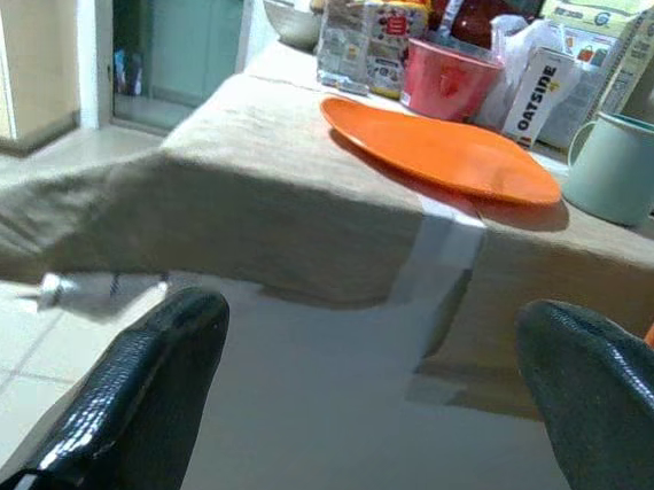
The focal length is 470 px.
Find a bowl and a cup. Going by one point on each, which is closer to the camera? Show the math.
Bowl: pixel (298, 28), depth ~ 86.8 cm
Cup: pixel (624, 160), depth ~ 40.1 cm
Depths: 40.1 < 86.8
Closer to the camera: cup
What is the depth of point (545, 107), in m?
0.602
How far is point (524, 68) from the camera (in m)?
0.591
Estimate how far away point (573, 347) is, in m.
0.080
